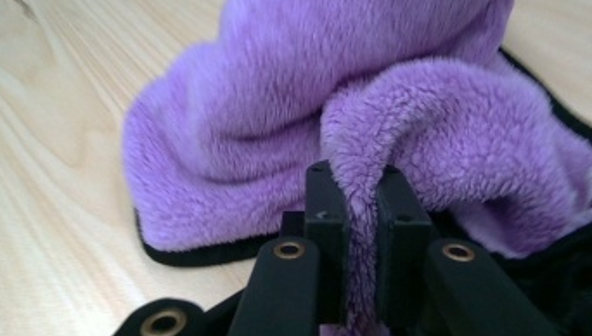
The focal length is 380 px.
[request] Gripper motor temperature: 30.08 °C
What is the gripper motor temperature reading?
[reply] The gripper motor temperature is 30.08 °C.
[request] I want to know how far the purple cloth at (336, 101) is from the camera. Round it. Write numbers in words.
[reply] Ten centimetres
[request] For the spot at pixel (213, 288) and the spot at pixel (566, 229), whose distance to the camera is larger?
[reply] The spot at pixel (213, 288)
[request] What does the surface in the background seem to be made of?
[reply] It seems to be made of light-coloured wood or a wood-look material.
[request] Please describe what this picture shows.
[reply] A black gripper is pinching a fluffy purple cloth with dark edging above a pale wood-grain surface.
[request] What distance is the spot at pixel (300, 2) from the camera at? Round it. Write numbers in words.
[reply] Nine centimetres
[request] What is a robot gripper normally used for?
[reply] It is normally used for grasping, holding and moving objects.
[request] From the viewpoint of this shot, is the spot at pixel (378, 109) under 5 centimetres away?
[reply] No
